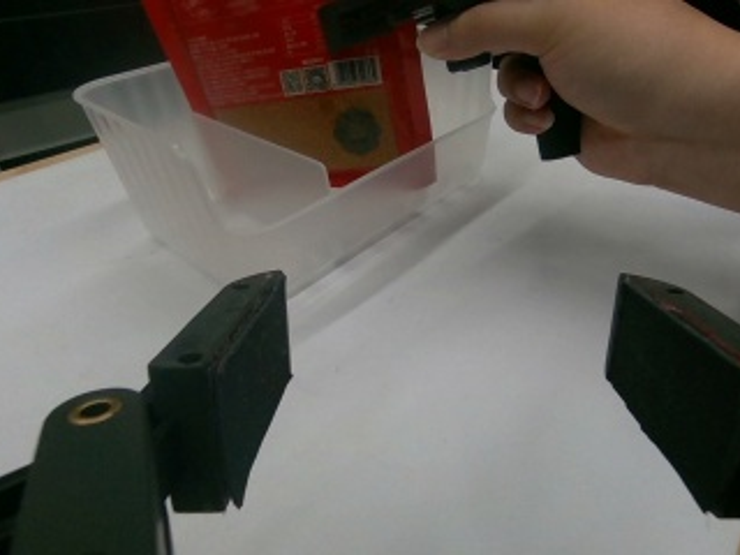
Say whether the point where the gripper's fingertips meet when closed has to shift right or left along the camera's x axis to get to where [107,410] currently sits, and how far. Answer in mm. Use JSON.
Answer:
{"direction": "left", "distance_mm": 51}

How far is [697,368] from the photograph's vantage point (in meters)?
0.07

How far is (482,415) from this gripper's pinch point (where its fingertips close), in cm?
11.4

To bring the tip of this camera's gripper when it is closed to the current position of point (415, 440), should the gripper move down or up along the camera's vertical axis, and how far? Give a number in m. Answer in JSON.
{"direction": "down", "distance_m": 0.058}

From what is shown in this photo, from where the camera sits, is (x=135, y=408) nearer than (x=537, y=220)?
Yes

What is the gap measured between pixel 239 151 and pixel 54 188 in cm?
18.4

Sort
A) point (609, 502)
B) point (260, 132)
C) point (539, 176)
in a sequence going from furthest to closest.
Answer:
point (539, 176), point (260, 132), point (609, 502)

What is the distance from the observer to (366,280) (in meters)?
0.28

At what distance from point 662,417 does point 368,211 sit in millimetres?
223

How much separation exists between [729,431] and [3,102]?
176.6cm

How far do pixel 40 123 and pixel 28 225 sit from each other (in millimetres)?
1402

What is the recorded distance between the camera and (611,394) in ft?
0.70

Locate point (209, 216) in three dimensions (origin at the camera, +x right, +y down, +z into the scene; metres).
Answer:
(-0.072, -0.028, 0.231)

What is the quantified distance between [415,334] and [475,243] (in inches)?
3.44

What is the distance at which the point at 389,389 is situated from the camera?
22.3 cm

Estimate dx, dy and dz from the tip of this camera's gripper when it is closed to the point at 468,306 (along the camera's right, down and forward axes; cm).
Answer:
(3.6, 0.8, 15.0)

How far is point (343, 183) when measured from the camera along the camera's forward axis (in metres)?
0.33

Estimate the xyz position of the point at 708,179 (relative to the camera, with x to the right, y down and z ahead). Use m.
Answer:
(0.151, -0.044, 0.214)

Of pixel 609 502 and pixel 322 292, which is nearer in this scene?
pixel 609 502

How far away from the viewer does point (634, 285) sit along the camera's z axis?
0.296 feet

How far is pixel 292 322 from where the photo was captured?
0.26 m

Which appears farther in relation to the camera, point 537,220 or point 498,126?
point 498,126

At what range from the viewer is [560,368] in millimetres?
227

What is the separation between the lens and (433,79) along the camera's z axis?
1.224ft

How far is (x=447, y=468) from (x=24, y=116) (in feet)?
5.54

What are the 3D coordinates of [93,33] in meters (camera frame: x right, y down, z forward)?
(-0.792, -0.702, 1.486)

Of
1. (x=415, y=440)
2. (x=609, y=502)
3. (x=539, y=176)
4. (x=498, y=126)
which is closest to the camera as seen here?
(x=609, y=502)
